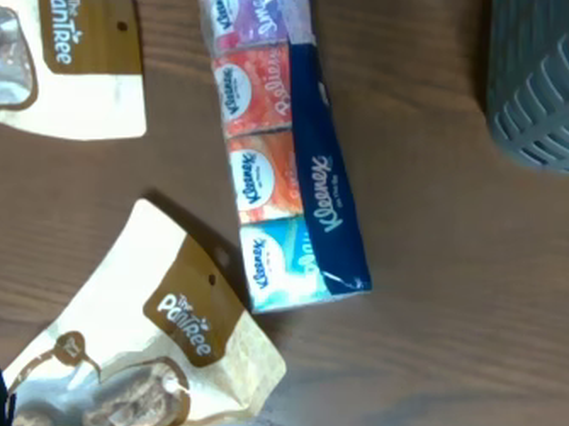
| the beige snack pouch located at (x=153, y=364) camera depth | 34.5 centimeters |
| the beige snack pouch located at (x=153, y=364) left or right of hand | left |
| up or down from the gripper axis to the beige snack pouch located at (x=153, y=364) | down |
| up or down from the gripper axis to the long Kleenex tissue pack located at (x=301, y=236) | down |
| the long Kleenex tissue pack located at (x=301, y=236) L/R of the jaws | right |
